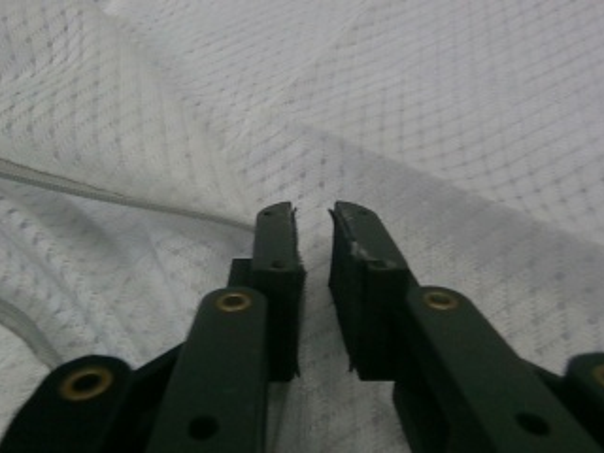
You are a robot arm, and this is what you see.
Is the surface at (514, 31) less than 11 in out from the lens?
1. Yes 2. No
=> 1
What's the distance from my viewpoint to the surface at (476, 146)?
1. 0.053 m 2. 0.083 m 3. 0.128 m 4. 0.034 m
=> 3
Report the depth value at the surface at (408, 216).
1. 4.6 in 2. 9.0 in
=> 1
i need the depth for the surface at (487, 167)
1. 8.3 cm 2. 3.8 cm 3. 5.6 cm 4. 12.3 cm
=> 4
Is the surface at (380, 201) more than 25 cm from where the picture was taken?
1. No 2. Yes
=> 1
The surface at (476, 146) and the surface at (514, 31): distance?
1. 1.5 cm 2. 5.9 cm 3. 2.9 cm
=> 2
